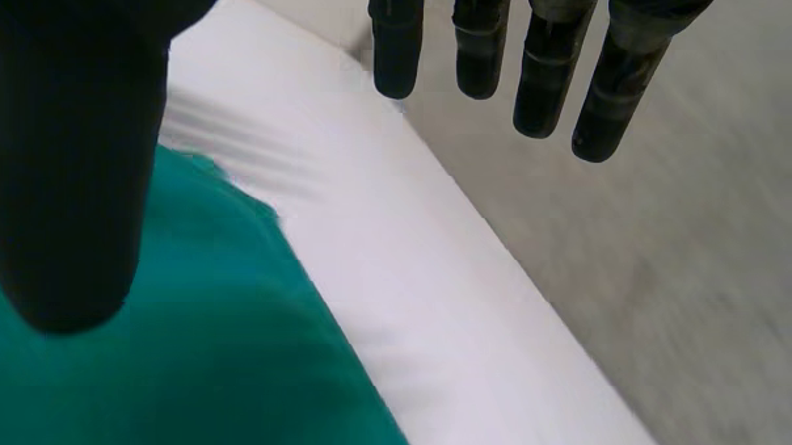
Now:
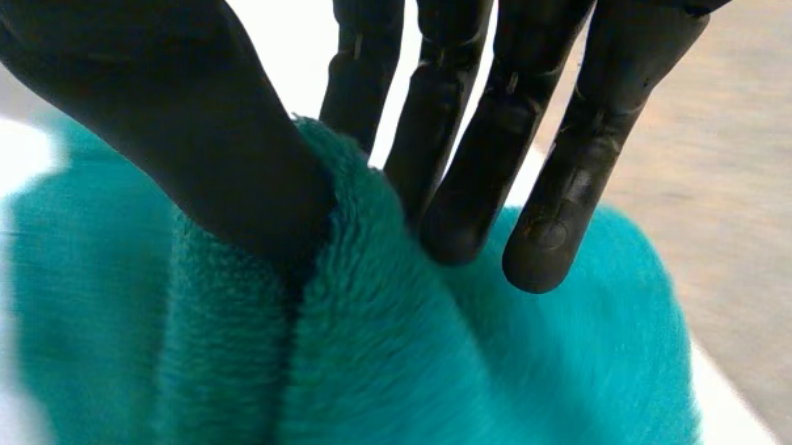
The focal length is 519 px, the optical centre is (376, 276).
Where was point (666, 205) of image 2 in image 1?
[507, 155]
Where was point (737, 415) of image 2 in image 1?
[559, 339]
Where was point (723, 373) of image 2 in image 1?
[553, 305]
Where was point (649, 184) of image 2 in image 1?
[493, 135]
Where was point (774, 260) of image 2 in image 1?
[591, 201]
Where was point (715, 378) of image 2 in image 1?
[544, 309]
